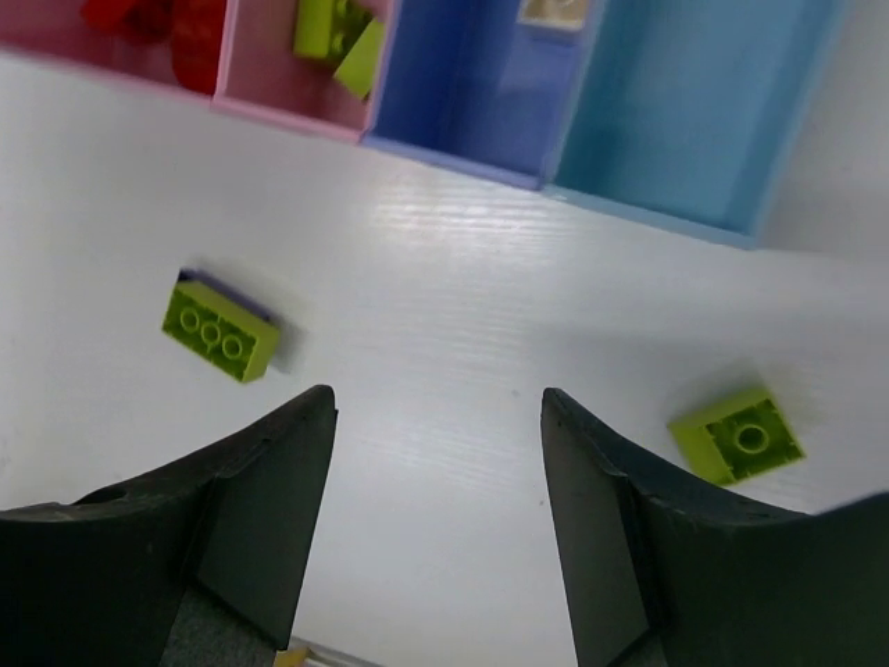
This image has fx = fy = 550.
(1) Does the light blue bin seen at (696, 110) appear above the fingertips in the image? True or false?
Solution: True.
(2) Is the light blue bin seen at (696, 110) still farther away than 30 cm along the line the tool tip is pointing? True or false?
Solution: False
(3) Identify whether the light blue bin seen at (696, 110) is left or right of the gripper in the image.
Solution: Easy: right.
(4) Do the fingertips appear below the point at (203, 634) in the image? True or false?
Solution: False.
